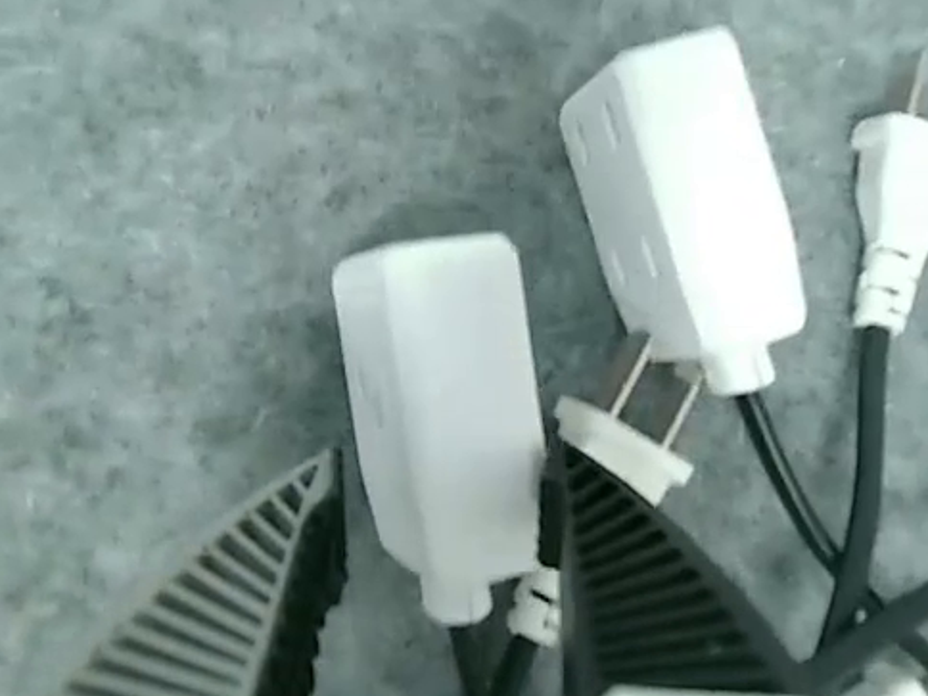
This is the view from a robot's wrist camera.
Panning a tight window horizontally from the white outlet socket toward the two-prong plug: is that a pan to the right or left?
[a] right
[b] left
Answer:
a
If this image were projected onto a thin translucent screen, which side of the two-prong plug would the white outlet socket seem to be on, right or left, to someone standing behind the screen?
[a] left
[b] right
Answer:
b
